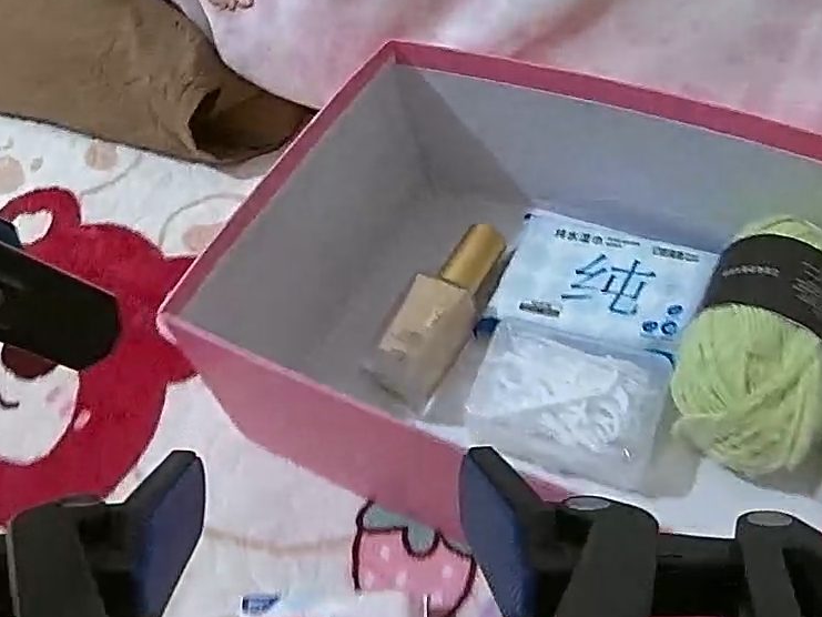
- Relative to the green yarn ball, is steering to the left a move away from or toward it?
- away from
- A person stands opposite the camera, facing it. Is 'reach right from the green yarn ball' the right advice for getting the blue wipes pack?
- yes
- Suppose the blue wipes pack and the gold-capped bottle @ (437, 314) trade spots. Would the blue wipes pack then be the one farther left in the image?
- yes
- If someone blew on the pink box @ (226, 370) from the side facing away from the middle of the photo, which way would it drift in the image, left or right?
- right
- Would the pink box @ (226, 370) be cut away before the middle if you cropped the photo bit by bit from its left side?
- yes
